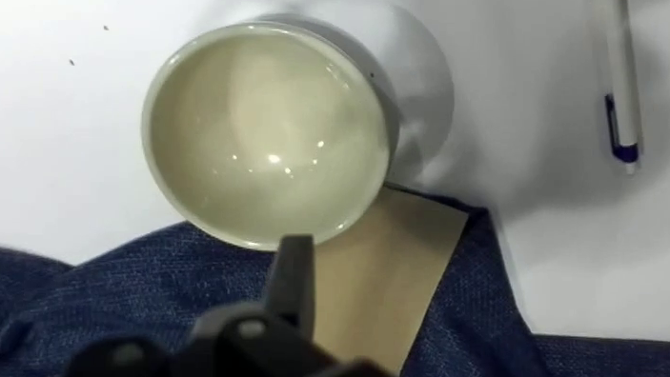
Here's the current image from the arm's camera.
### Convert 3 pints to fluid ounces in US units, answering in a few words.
48 US fluid ounces

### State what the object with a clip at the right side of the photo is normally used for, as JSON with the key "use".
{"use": "writing"}

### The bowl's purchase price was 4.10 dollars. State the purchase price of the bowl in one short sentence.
The bowl's purchase price was 4.10 dollars.

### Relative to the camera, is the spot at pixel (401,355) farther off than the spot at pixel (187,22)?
yes

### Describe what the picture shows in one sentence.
A shiny cream-white bowl sits on a white surface beside dark blue fabric and a flat tan piece, with a white and blue pen to the right and a dark gripper part at the bottom.

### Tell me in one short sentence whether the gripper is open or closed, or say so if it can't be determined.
It can't be clearly determined, because only part of the dark, blurry gripper is in view.

